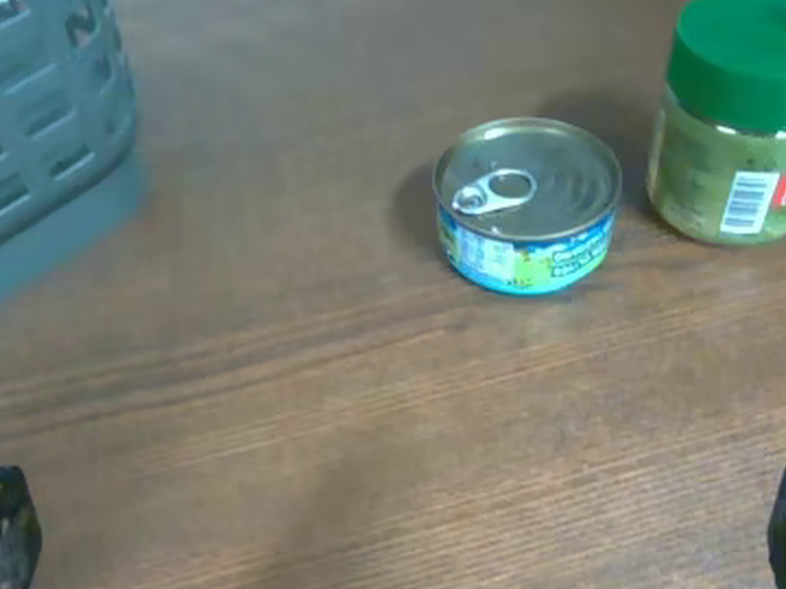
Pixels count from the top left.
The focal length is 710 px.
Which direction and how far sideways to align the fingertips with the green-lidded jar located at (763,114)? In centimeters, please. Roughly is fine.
Roughly 12 cm to the right for the green-lidded jar located at (763,114).
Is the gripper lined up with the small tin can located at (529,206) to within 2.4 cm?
No.
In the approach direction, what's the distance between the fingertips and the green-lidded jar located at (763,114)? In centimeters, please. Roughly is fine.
Estimated 17 cm.
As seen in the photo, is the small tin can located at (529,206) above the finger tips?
Yes.
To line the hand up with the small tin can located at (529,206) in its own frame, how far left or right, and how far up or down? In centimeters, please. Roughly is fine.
The sideways and vertical offset from the gripper's axis to the small tin can located at (529,206) is 5 cm to the right and 3 cm down.
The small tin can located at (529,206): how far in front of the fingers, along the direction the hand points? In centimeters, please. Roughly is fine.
Approx. 19 cm.
